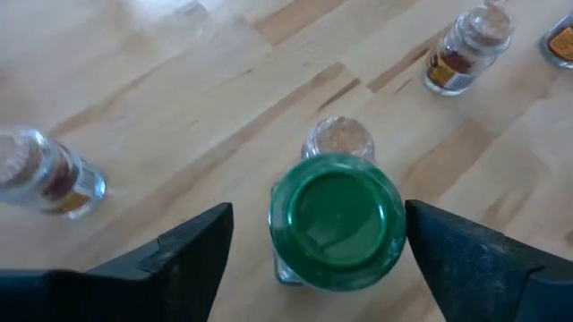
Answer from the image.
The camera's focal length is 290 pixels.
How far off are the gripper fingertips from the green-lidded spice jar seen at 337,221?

1.7 centimetres.

